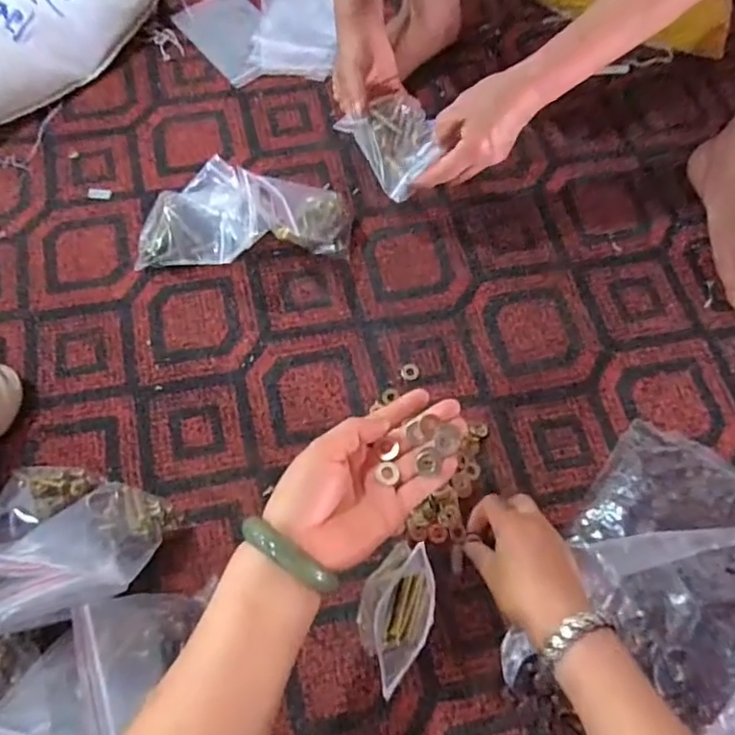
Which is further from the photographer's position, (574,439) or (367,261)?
(367,261)

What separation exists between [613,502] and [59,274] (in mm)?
587

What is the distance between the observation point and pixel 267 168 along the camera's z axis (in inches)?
25.01

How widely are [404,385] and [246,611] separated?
28.5cm

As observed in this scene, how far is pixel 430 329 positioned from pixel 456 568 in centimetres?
22.7

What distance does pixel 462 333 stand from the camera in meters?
0.577

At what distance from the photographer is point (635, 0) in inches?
18.58

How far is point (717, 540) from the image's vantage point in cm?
46.4

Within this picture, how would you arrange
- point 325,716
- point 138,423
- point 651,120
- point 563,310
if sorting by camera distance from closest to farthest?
point 325,716
point 138,423
point 563,310
point 651,120

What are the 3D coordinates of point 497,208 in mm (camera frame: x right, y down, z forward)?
(145, -178, 632)

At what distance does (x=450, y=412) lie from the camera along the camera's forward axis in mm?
402

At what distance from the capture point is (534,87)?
498 millimetres

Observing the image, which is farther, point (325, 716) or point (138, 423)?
point (138, 423)

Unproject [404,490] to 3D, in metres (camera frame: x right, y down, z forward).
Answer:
(0.025, 0.083, 0.385)

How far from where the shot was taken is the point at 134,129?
25.60 inches

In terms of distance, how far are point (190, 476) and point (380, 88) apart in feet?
1.505

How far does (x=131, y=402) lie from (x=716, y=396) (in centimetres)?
56.8

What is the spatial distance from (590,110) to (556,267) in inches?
8.78

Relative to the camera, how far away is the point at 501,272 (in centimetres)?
60.5

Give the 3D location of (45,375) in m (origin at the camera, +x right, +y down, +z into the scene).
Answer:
(-0.314, 0.008, 0.544)

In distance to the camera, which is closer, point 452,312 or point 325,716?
point 325,716

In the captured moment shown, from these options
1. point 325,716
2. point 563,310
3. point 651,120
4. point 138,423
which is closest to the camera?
point 325,716

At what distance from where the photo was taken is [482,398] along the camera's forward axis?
0.557 meters
